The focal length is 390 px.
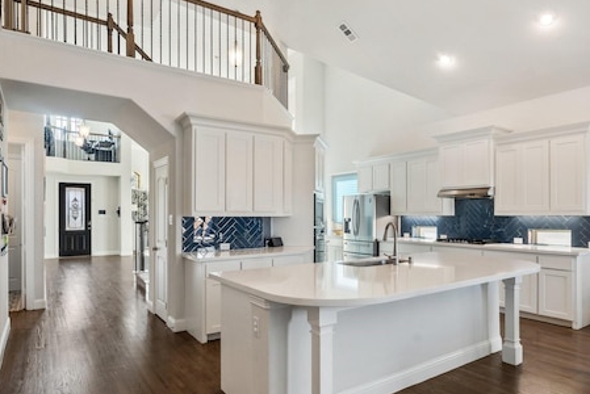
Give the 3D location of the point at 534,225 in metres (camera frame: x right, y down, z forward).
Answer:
(3.28, 0.39, 5.08)

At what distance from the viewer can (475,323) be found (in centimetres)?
339

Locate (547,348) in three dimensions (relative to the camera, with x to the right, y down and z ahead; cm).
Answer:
(248, 149, 358)

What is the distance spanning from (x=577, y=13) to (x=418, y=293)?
3397 mm

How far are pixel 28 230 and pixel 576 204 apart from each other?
7002mm

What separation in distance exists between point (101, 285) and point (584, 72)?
8.09 m

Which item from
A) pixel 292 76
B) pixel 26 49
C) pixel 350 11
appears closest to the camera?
pixel 26 49

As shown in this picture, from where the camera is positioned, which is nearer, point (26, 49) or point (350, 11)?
point (26, 49)

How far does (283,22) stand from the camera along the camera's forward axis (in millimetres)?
5389

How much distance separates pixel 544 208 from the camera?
463 cm

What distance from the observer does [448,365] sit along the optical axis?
312 centimetres

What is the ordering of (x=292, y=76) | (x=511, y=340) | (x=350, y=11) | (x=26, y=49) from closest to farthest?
(x=511, y=340) → (x=26, y=49) → (x=350, y=11) → (x=292, y=76)

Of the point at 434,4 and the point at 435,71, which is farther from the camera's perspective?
the point at 435,71

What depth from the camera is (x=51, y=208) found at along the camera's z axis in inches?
456

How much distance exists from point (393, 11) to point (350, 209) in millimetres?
4020

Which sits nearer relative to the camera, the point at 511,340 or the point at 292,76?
the point at 511,340

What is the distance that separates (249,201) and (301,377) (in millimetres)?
2626

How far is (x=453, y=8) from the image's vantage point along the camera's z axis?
4.04m

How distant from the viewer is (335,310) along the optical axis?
2090 mm

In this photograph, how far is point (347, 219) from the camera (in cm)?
770

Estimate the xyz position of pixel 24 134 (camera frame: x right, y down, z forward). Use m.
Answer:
(-3.59, -0.82, 5.62)

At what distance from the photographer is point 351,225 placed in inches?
297

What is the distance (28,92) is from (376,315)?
3.90 metres
